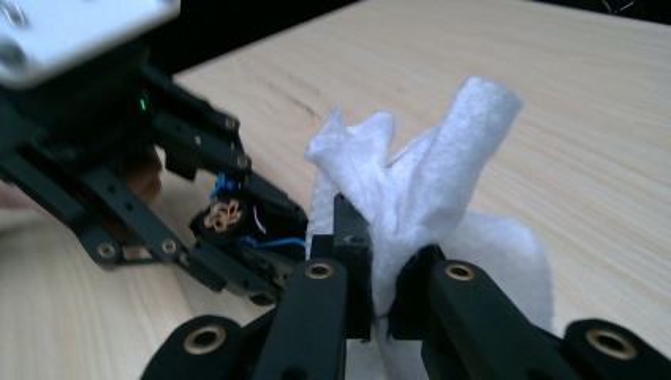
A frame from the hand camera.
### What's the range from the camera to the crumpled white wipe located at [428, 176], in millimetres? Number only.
79

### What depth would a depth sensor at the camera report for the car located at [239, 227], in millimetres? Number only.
162

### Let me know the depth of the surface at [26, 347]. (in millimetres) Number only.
186

